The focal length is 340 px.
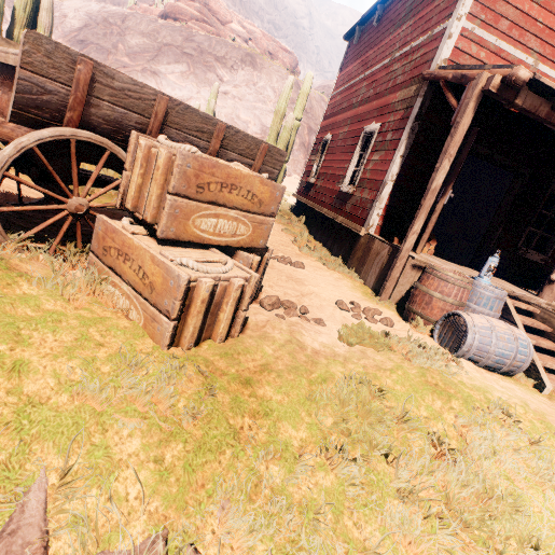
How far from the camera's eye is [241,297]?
249cm

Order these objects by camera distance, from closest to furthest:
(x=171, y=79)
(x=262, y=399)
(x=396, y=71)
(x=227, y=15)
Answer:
(x=262, y=399) < (x=396, y=71) < (x=171, y=79) < (x=227, y=15)

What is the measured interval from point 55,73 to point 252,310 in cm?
231

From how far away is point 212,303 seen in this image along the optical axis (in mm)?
2280

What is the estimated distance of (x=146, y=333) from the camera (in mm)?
2149

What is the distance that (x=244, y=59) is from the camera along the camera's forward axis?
34.7 meters

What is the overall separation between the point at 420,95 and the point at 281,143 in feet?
20.7

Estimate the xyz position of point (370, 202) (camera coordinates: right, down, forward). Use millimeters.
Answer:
(2011, -1630, 7439)

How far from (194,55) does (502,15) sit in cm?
3484

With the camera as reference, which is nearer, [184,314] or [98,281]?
[184,314]

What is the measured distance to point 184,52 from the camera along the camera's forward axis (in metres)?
34.2

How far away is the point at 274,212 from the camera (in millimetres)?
3019

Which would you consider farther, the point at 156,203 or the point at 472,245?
the point at 472,245

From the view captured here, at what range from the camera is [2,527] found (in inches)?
46.7

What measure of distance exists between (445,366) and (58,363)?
337 cm

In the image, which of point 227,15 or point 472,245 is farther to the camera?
point 227,15

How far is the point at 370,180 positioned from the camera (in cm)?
776

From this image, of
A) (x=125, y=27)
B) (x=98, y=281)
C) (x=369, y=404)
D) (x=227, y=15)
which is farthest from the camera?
(x=227, y=15)

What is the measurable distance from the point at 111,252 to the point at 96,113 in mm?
1174

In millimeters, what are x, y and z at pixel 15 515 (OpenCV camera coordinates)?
(-917, 835, 1219)

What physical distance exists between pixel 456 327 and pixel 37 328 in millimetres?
4311

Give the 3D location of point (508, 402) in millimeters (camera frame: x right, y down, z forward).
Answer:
(2266, 1228, 3335)

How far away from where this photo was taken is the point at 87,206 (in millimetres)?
2812
